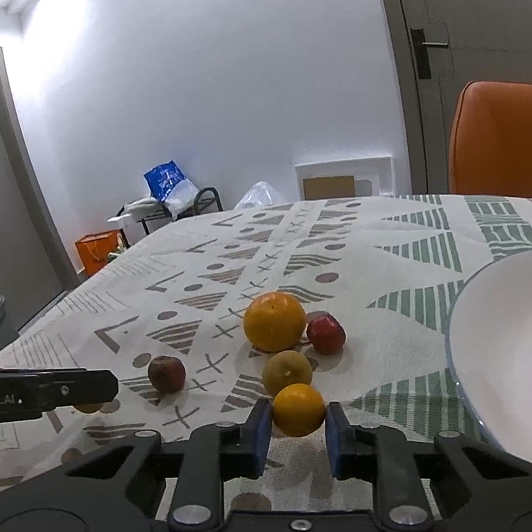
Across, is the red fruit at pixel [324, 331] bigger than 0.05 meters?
No
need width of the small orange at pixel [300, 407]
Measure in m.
Around 0.020 meters
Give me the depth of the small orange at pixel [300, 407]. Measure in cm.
Around 13.1 centimeters
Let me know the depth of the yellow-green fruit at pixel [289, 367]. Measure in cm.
Around 19.8 centimeters
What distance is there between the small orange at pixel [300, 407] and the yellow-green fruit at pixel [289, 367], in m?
Around 0.067 meters
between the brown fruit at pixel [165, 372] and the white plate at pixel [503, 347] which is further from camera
The brown fruit
